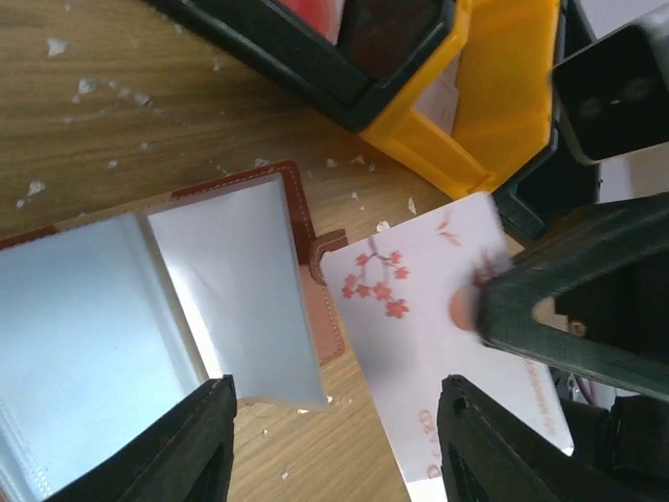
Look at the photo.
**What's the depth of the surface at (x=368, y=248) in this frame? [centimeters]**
11.0 centimeters

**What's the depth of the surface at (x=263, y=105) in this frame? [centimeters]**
21.0 centimeters

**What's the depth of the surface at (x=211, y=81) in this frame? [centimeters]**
19.0 centimeters

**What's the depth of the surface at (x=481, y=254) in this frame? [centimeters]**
11.5 centimeters

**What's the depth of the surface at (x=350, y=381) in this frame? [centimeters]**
25.1 centimeters

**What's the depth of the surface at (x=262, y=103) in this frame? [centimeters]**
21.0 centimeters

